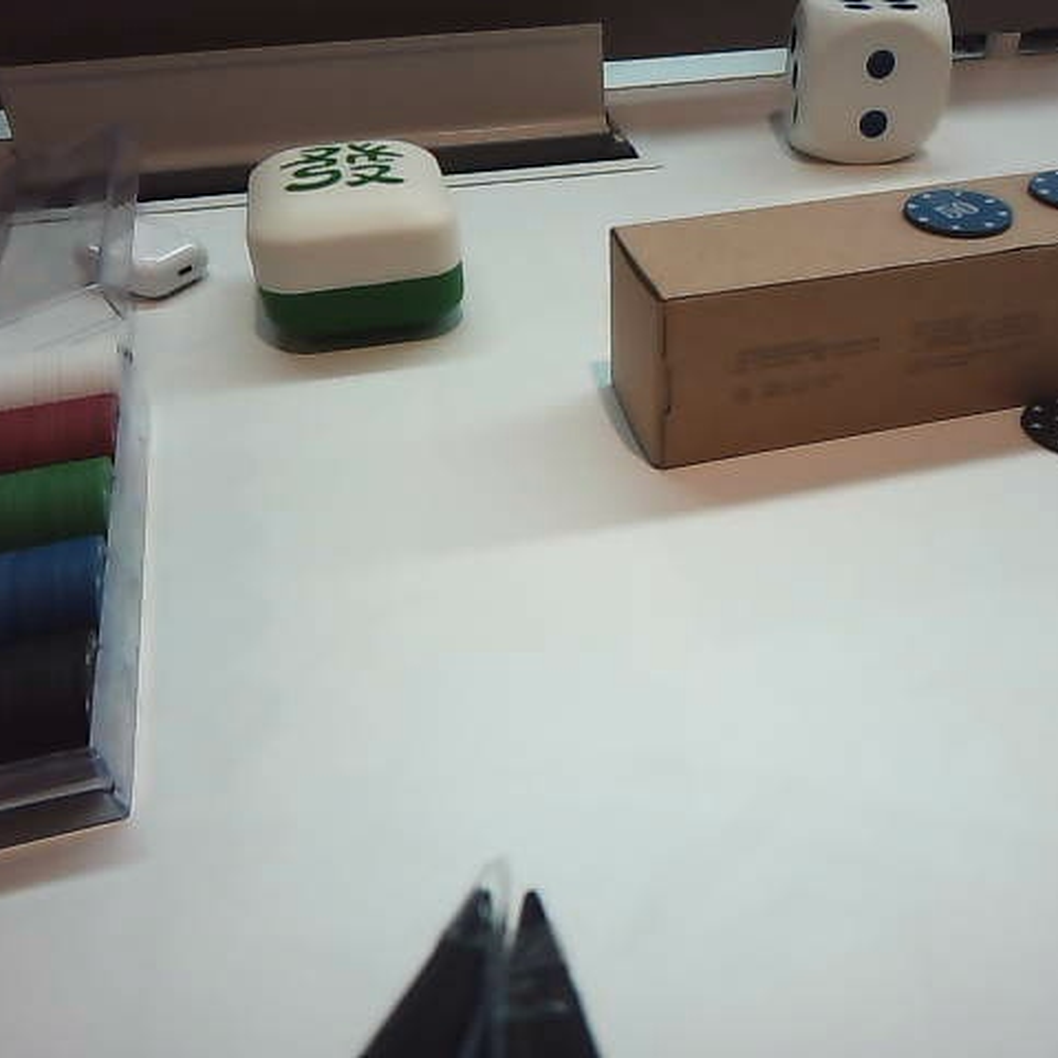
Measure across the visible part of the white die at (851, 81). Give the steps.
True size: about 8.8 cm
Endpoints: (790, 81), (948, 81)
Apparent size = 948 - 790 = 158 px
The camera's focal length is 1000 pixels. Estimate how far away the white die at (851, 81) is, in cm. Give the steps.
Distance from the camera = focal length * true size / apparent size = 1000 * 8.8 / 158 = 55.7 cm
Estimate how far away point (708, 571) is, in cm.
32.3
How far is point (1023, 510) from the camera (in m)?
0.345
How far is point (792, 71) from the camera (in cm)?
60.0
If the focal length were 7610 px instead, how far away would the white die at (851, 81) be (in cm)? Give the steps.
Distance from the camera = focal length * true size / apparent size = 7610 * 8.8 / 158 = 423.8 cm
